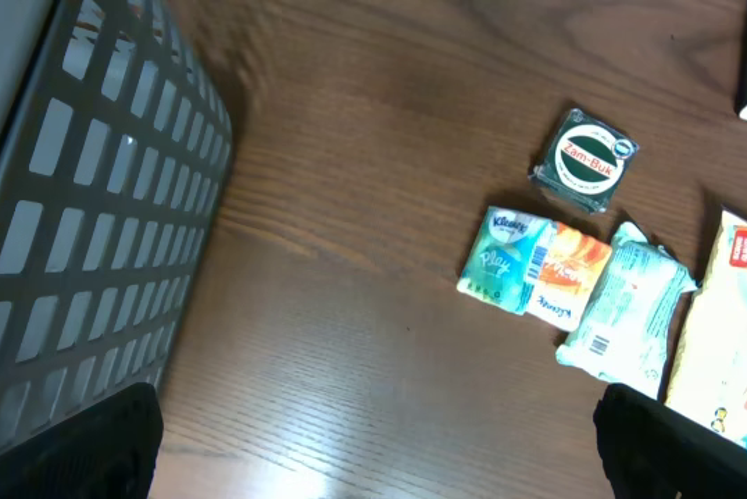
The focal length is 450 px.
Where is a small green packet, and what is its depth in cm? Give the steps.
Location: (590, 152)
Edge pixels: (564, 197), (604, 124)
Size in the image = √((604 - 564)² + (197 - 124)²) = 83 px
True size ≈ 6.6 cm
Depth = focal length × true size / size in the image = 450 × 6.6 / 83 = 35.8 cm
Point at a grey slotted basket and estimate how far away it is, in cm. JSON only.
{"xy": [60, 291], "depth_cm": 19.0}
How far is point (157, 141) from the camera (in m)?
0.238
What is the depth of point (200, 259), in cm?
38.3
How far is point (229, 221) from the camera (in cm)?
38.7
